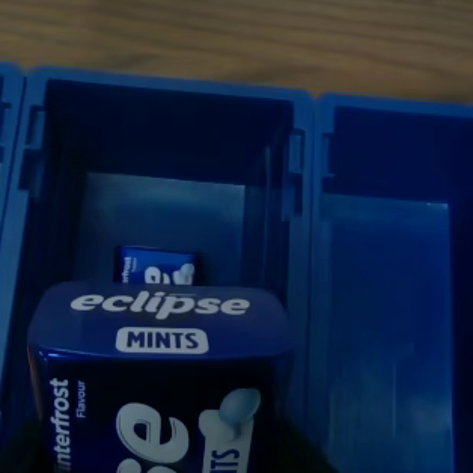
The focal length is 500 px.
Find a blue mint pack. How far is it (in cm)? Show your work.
Pixel: (158, 387)
Edges: (36, 402), (273, 402)
Size in the image = 273 - 36 = 237 px
True size ≈ 3.4 cm
Distance = focal length × true size / size in the image = 500 × 3.4 / 237 = 7.2 cm
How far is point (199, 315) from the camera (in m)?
0.074
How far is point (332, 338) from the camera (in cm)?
23.1
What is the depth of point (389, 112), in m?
0.171
